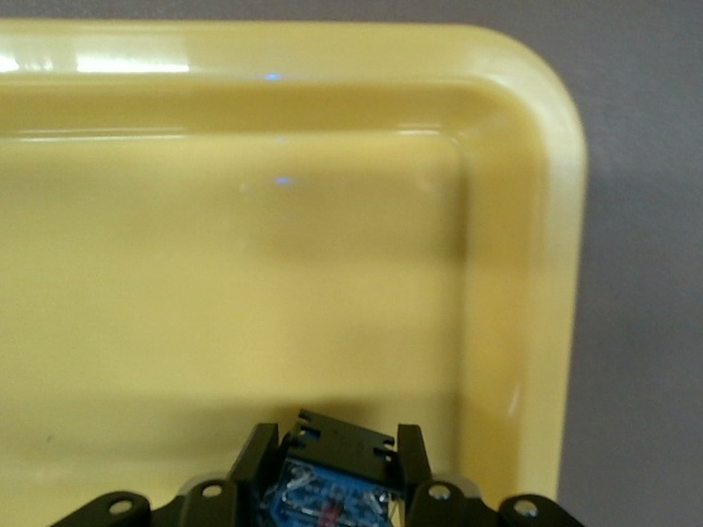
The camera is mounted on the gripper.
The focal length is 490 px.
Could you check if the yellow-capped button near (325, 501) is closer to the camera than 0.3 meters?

yes

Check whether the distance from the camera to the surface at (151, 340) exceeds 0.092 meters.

yes

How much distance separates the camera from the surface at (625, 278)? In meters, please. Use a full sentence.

The surface at (625, 278) has a depth from the camera of 0.170 meters.

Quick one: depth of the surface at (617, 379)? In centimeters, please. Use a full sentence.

Relative to the camera, the surface at (617, 379) sits at a depth of 17.9 centimeters.

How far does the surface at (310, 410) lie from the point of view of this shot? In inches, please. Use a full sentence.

The distance between the lens and the surface at (310, 410) is 6.7 inches.

